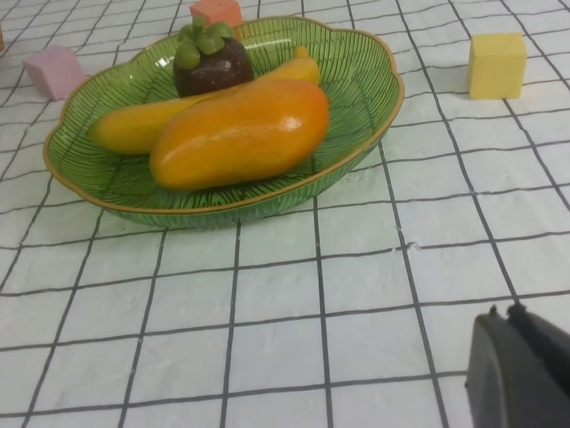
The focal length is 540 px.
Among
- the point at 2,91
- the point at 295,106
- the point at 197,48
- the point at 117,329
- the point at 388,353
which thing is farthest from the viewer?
the point at 2,91

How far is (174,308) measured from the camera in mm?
294

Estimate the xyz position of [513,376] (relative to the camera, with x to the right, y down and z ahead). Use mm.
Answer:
(37, 26, 86)

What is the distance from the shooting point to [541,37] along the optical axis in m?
0.452

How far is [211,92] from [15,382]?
232 mm

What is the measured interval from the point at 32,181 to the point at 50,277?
4.50 inches

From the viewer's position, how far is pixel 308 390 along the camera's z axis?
0.804 ft

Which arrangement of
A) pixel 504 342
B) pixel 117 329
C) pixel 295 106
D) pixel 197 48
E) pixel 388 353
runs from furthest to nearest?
pixel 197 48
pixel 295 106
pixel 117 329
pixel 388 353
pixel 504 342

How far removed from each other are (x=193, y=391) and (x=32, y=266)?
150 mm

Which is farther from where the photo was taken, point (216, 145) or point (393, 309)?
point (216, 145)

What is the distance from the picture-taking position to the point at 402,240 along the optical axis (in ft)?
1.000

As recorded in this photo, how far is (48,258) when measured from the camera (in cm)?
34.1

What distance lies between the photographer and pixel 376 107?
0.385m

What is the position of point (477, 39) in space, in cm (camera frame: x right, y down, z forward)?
(14.0, -12.7, 39.5)

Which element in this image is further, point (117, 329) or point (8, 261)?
point (8, 261)

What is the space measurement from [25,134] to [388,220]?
1.081 feet

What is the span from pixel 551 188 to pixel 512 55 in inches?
4.33

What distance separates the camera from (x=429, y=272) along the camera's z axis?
11.20 inches

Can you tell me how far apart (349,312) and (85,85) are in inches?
11.44

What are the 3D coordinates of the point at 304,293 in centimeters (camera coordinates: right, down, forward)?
(1.1, 4.3, 28.7)

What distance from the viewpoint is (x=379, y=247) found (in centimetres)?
30.3

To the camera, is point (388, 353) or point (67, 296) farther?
point (67, 296)

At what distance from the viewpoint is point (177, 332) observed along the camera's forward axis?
282mm
